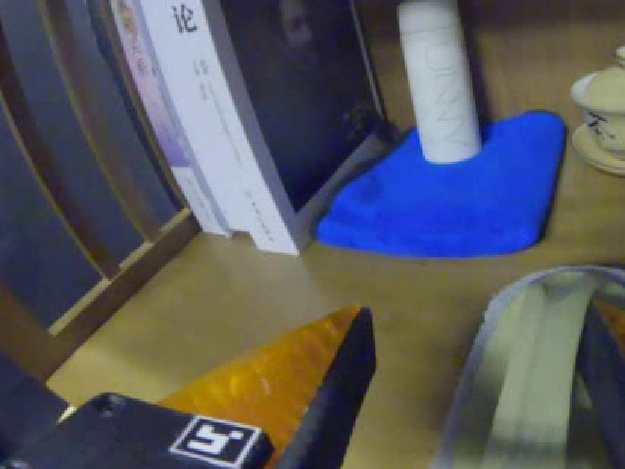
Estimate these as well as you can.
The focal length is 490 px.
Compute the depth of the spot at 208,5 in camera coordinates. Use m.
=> 0.223 meters
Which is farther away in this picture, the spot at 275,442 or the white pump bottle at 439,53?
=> the white pump bottle at 439,53
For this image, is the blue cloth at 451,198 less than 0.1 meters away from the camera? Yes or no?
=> no
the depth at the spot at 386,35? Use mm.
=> 343 millimeters
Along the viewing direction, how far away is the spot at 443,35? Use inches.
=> 11.0 inches
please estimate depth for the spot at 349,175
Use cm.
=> 34.8 centimeters
